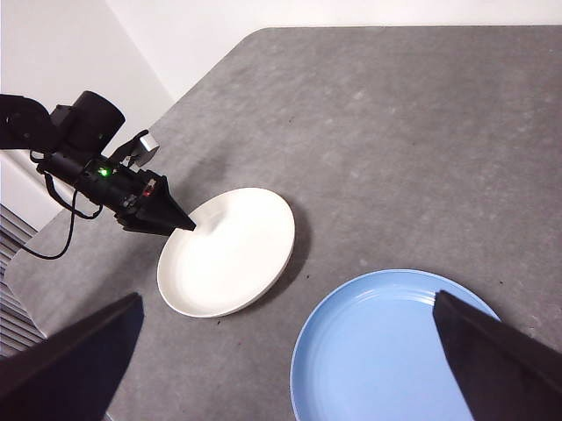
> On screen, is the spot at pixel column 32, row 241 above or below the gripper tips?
Above
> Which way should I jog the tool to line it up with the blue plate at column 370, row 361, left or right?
Right
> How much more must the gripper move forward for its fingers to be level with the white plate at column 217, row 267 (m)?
About 0.36 metres
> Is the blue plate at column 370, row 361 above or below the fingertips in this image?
Below
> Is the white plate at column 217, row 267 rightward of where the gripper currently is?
No
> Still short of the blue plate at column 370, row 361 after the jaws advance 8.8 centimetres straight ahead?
Yes
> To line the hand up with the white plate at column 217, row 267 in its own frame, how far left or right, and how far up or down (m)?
0.10 metres left, 0.19 metres down
